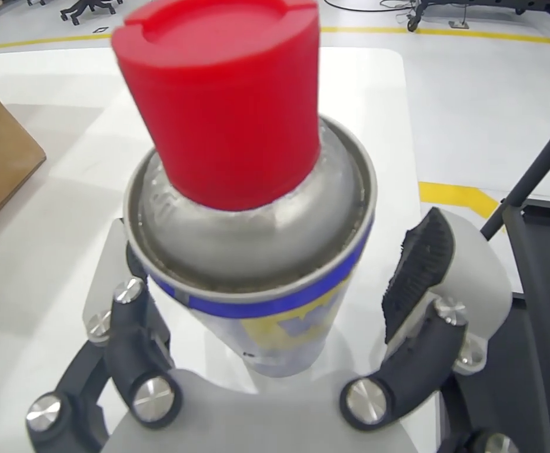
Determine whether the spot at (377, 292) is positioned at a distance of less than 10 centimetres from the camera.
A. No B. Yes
A
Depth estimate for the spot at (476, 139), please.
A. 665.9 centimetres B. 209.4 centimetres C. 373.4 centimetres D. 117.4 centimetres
D
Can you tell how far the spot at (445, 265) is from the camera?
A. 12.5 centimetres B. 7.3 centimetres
B
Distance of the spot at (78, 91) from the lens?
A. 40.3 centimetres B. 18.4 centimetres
A
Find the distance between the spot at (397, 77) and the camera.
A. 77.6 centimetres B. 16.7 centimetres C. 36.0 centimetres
C
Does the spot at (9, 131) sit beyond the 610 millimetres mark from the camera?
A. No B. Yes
A
